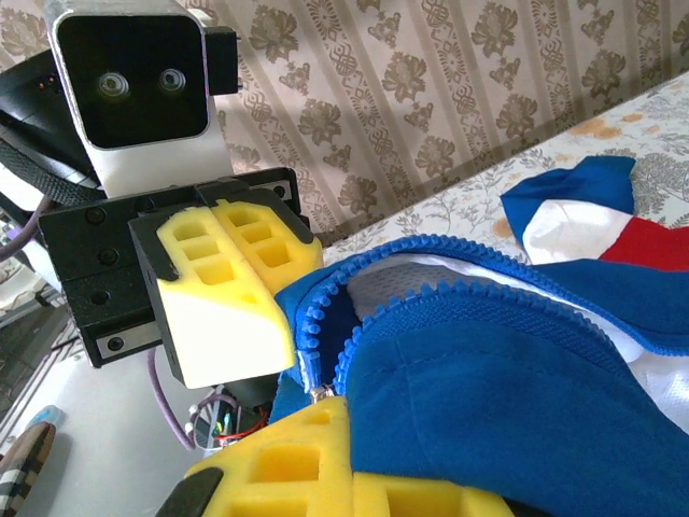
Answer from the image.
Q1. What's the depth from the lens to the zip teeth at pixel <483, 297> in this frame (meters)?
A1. Close to 0.081 m.

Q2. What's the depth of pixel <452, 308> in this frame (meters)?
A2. Close to 0.079 m.

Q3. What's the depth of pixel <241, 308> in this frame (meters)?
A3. Close to 0.109 m.

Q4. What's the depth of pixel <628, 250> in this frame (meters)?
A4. Close to 0.367 m.

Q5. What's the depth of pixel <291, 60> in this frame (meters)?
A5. Close to 0.588 m.

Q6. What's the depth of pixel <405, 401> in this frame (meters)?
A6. Close to 0.064 m.

